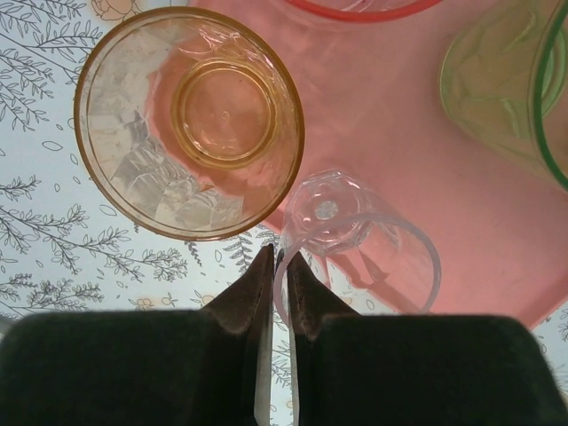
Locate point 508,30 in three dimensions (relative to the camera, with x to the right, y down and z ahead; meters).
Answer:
(0.070, -0.057, 0.108)

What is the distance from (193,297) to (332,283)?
9.0cm

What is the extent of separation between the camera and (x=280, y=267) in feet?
0.389

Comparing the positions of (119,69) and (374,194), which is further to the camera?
(374,194)

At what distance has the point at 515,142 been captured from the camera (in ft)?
0.371

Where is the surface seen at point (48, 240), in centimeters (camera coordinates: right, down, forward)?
(-14.5, 1.8, 21.2)

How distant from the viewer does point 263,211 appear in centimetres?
12.1

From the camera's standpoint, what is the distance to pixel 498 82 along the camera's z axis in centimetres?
11.3

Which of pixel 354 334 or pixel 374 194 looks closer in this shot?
pixel 354 334

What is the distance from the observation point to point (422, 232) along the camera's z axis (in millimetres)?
203

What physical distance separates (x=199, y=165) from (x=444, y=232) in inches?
5.82

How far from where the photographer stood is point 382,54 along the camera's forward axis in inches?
6.86

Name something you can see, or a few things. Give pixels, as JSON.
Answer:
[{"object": "clear glass", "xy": [364, 258]}, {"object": "orange glass", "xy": [188, 119]}]

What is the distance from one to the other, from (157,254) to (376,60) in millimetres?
167

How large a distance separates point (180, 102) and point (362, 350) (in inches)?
6.78

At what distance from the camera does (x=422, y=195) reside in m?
0.200

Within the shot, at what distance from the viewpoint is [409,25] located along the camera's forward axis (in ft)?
0.557

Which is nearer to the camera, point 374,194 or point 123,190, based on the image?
point 123,190
